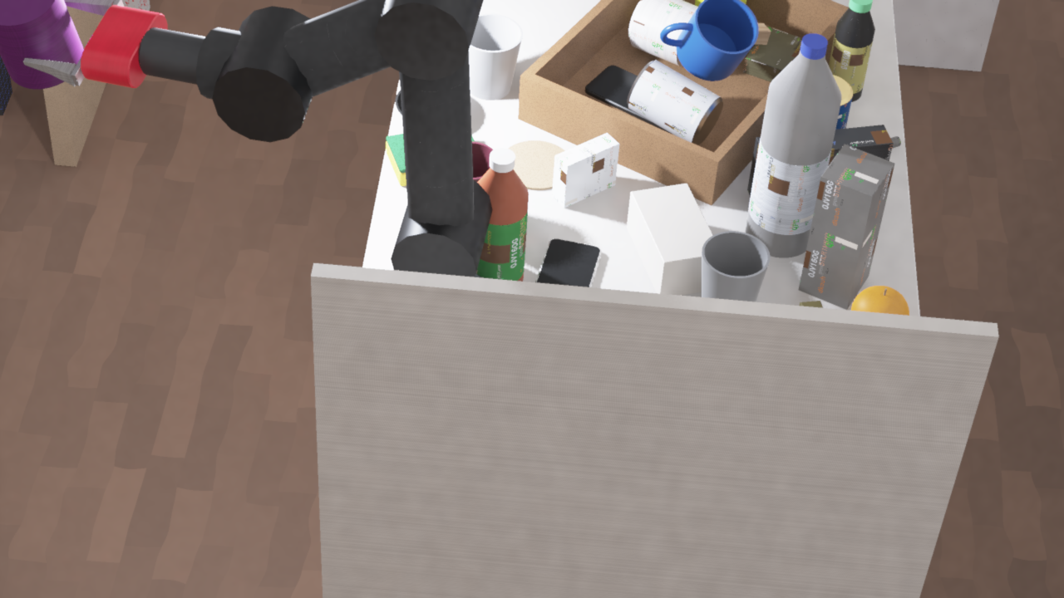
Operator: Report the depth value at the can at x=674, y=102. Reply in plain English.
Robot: 2.67 meters.
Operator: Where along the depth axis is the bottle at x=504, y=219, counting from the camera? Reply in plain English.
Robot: I'd estimate 2.41 meters.
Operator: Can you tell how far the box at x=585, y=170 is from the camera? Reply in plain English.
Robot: Its depth is about 2.60 meters.
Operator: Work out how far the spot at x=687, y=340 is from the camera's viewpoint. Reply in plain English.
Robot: I'd say 2.13 meters.
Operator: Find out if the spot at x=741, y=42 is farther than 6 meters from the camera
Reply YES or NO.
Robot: NO.
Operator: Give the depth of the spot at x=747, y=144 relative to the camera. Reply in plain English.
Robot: Roughly 2.66 meters from the viewpoint.
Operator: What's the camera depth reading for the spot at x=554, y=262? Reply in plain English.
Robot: About 2.53 meters from the camera.
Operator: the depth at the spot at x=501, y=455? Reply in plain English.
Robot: Maybe 2.28 meters.
